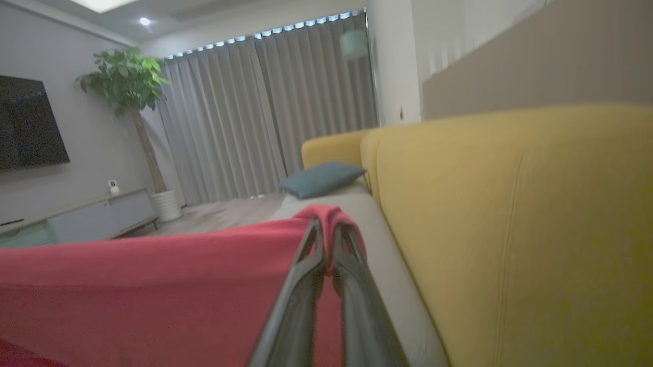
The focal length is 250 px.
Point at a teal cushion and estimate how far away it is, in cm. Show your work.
Pixel: (321, 180)
Opposite edges: (288, 191), (359, 166)
Size in pixels = √((359 - 288)² + (191 - 166)²) = 75 px
Actual size ≈ 48.6 cm
Depth = focal length · actual size / size in pixels = 250 · 48.6 / 75 = 162.0 cm
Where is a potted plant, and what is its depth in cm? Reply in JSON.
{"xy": [128, 79], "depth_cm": 263.6}
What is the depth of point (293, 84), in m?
3.350
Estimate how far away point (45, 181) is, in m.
2.043
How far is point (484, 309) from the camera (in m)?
0.322
